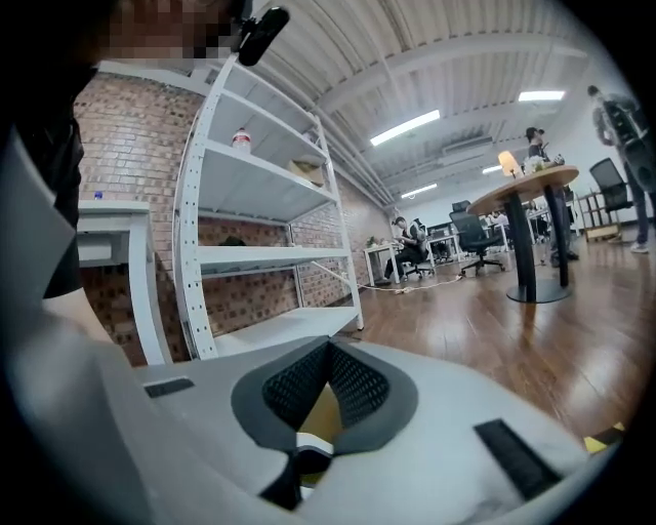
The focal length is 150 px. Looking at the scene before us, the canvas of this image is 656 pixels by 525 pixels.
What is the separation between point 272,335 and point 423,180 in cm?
544.2

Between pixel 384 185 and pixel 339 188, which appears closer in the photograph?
pixel 339 188

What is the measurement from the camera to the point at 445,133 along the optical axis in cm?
219.2

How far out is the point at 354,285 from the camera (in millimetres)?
1114

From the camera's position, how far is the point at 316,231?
6.250 ft

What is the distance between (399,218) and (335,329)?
8.925 feet

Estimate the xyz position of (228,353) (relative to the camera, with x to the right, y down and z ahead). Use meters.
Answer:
(-0.462, 0.438, 0.580)

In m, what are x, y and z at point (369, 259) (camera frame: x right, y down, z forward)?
(0.823, 0.020, 2.987)

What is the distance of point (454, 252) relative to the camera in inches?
150.95

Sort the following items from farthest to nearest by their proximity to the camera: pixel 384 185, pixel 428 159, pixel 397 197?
pixel 397 197 → pixel 384 185 → pixel 428 159

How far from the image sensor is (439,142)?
2.599 m

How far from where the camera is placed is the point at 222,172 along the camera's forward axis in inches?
22.24

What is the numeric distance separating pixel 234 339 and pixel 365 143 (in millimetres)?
3834

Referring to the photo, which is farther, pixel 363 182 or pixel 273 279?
pixel 363 182

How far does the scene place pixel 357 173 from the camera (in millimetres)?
3440

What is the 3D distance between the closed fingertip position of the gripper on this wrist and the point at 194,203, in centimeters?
52.0

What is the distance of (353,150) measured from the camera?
253.4cm

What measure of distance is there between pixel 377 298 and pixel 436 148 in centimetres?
390.7

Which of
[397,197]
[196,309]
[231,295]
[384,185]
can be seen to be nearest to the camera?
[196,309]

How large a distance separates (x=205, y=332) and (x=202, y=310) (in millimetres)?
62

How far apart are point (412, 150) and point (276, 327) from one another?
14.250ft

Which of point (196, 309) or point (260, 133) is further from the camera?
point (260, 133)

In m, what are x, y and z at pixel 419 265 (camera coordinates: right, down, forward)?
(2.337, 0.157, 3.597)

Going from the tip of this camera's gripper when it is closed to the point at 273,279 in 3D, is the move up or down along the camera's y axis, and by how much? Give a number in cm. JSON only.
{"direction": "down", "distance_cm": 12.0}

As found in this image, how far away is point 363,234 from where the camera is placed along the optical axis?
127.41 inches

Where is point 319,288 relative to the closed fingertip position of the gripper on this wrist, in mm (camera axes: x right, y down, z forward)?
(-88, 284, 1622)

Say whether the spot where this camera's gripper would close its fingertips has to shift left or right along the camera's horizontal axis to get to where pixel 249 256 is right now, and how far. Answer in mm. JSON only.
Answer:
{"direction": "left", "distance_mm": 259}
